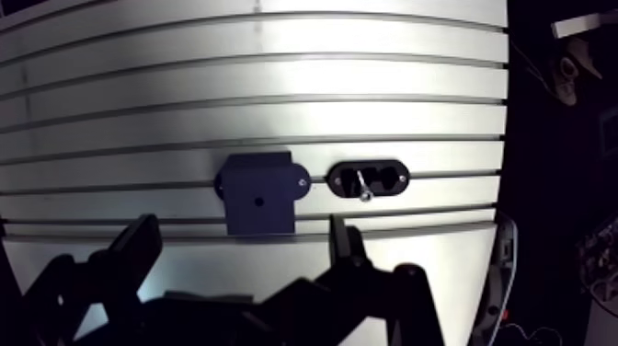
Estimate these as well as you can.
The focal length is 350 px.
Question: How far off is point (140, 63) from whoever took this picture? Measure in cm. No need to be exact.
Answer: 38

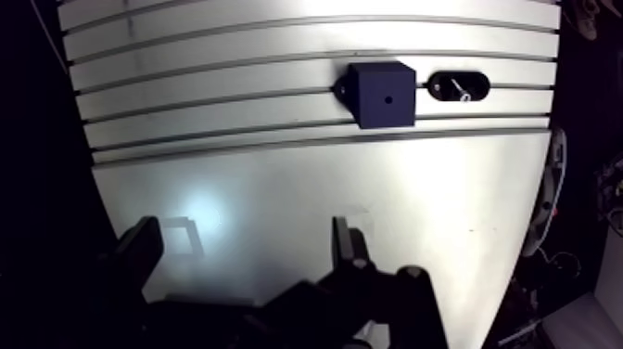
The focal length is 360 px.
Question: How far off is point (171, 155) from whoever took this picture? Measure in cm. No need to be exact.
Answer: 52

